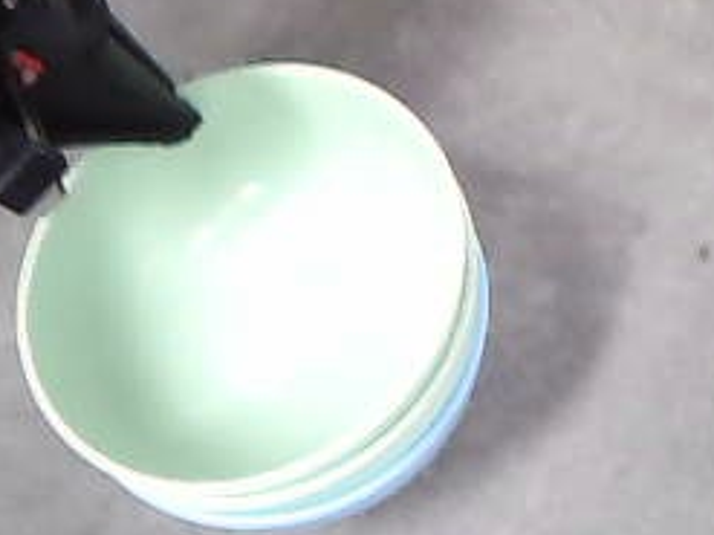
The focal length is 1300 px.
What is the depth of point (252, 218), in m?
0.427
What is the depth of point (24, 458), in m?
0.455
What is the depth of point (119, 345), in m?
0.407
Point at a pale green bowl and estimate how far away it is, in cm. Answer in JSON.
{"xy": [244, 296], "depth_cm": 42.8}
